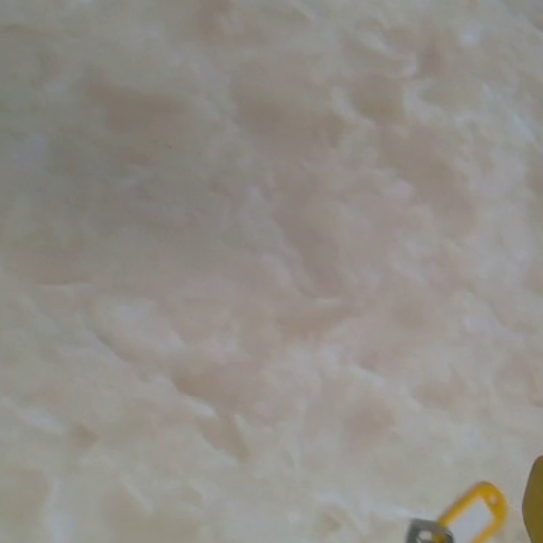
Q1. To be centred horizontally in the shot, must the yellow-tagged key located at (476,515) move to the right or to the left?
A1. left

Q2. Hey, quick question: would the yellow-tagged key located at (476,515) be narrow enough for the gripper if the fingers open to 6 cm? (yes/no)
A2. yes

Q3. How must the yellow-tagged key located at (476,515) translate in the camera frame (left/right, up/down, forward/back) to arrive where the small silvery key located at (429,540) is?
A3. 2.8 cm left, then 0.8 cm down, then 1.1 cm back

